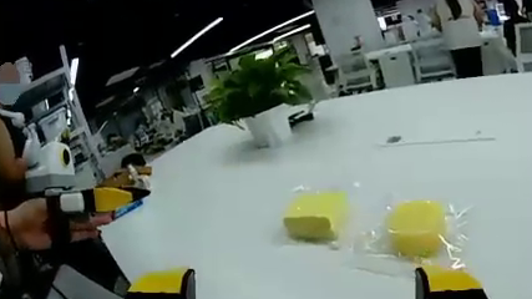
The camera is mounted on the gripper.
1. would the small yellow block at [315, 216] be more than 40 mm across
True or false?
true
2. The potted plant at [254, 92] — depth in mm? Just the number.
788
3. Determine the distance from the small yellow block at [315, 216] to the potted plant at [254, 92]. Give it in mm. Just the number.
526
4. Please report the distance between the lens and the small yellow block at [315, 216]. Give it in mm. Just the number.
380
